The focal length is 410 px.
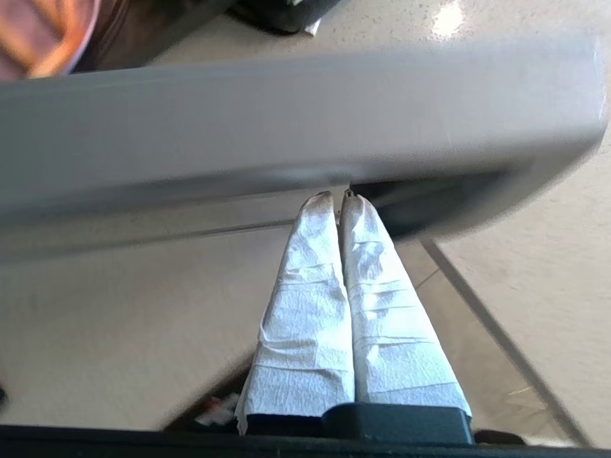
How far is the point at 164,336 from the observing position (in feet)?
1.204

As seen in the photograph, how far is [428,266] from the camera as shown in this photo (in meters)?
0.420

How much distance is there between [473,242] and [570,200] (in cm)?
12.1

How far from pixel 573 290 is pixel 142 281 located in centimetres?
43.8

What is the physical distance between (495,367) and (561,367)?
0.072 metres

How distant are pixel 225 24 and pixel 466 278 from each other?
1.146 ft

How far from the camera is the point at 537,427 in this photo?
1.412 ft

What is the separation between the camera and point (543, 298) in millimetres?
434

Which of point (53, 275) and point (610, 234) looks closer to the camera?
point (53, 275)

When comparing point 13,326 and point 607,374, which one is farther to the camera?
point 607,374

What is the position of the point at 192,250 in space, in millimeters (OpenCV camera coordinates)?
(-104, 20, 371)

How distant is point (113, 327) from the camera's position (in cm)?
36.1

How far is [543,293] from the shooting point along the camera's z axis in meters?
0.434

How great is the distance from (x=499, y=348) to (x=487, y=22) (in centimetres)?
34.5

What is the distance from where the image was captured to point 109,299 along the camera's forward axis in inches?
14.23

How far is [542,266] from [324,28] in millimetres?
334

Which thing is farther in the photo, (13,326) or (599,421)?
(599,421)

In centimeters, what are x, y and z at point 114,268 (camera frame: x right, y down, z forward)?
(-17.2, 3.6, 36.3)

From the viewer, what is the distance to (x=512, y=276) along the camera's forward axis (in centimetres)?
43.0

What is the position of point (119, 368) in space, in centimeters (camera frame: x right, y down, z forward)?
(-16.6, 12.5, 36.0)

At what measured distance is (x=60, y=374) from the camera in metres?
0.351
